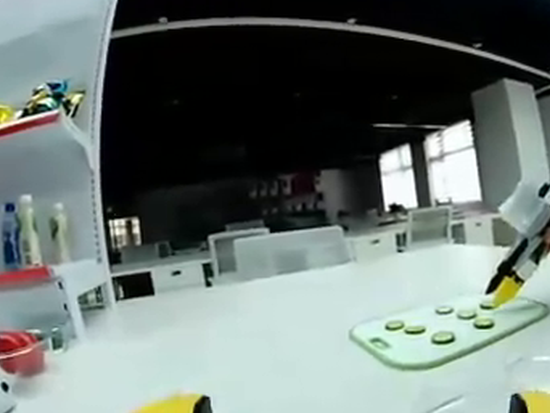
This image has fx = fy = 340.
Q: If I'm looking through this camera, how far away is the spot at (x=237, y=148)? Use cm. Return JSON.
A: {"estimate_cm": 450.7}
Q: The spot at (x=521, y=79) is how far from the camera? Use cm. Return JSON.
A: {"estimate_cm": 367.8}
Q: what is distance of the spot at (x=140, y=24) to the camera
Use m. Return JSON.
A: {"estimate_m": 2.509}
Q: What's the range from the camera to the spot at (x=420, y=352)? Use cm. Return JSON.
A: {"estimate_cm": 35.8}
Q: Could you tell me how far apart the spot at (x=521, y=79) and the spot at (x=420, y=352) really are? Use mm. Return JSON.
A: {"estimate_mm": 5082}
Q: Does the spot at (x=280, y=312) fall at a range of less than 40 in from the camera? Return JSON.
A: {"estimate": true}
